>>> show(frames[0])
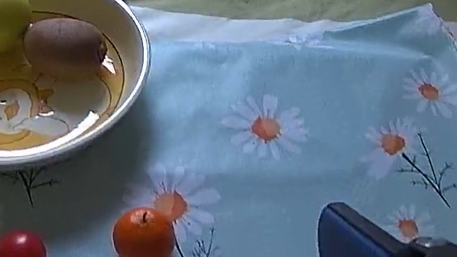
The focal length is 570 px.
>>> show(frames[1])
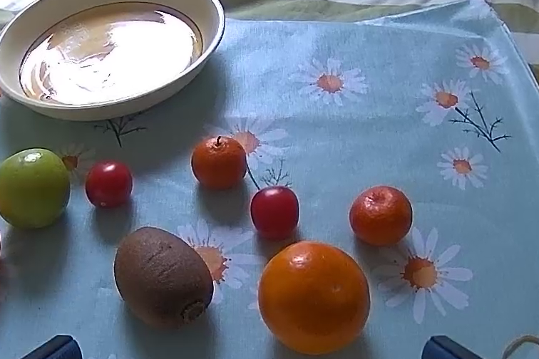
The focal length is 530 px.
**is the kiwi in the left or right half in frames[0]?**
Left.

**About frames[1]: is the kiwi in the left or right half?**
Left.

